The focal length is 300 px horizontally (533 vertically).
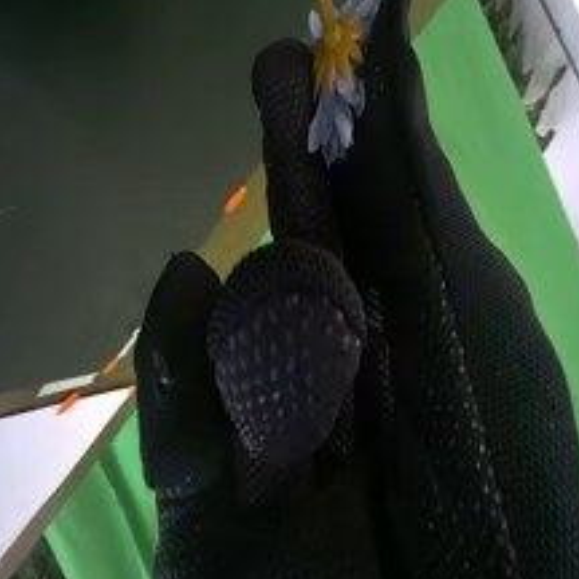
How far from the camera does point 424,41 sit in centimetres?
107.7

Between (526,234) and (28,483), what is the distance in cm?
126.7

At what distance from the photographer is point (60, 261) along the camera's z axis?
0.126 metres

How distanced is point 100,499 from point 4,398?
113.8cm

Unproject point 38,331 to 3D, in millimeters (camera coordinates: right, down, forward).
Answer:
(-114, 11, 138)

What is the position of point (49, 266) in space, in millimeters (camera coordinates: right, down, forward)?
(-97, -5, 123)

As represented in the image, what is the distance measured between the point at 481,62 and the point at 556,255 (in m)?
0.447

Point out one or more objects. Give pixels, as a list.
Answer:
- pale blue flower (336, 116)

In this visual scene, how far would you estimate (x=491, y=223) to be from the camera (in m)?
1.002

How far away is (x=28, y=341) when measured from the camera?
13.7 cm

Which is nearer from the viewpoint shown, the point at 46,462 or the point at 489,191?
the point at 46,462

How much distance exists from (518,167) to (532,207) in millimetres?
88

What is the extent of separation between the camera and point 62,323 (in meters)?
0.150

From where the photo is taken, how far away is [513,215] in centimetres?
100.3

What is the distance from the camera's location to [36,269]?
0.118 meters

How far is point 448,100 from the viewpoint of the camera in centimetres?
105.2
